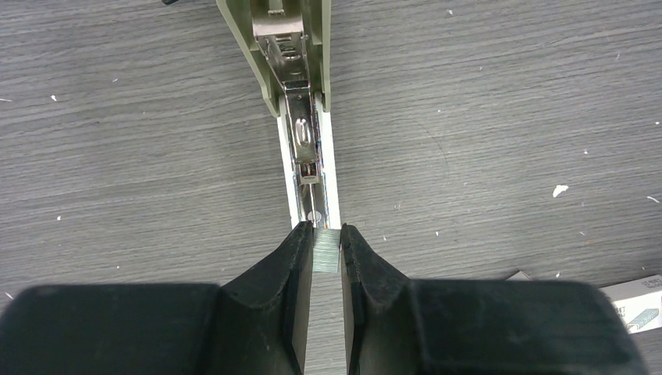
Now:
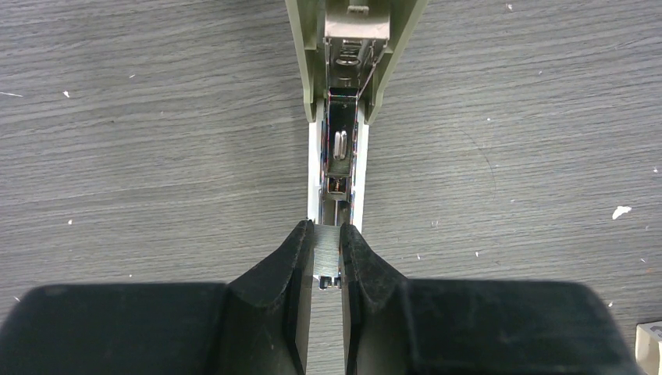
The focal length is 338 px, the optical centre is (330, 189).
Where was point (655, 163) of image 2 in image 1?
[585, 146]
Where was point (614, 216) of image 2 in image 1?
[554, 194]
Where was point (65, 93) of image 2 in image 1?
[53, 97]
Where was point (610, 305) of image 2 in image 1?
[557, 275]
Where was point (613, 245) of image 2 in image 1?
[556, 221]
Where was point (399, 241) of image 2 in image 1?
[366, 224]
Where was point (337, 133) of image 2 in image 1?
[298, 122]
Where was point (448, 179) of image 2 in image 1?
[407, 165]
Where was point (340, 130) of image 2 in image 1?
[300, 119]
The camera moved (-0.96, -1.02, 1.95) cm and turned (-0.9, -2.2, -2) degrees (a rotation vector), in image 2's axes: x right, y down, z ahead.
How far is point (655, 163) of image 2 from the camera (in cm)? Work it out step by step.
In image 1: (585, 146)
Lens distortion: small
With the camera's turn undone = (585, 146) rotated by (0.9, 2.2, 2) degrees = (608, 149)
Parallax in x = 608 - 655 = -47 px
Pixels from centre = 608 - 330 = 278 px
Depth = (focal length · move right - pixels from centre · move ahead) / parallax = (338 · (-0.96) - 278 · 1.95) / (-47) = (-324.48 - 542.1) / (-47) = -866.58 / (-47) = 18.4 cm
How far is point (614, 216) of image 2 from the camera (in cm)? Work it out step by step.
In image 1: (554, 194)
Lens distortion: small
With the camera's turn undone = (554, 194) rotated by (0.9, 2.2, 2) degrees = (573, 197)
Parallax in x = 573 - 614 = -41 px
Pixels from centre = 573 - 330 = 243 px
Depth = (focal length · move right - pixels from centre · move ahead) / parallax = (338 · (-0.96) - 243 · 1.95) / (-41) = (-324.48 - 473.85) / (-41) = -798.33 / (-41) = 19.5 cm
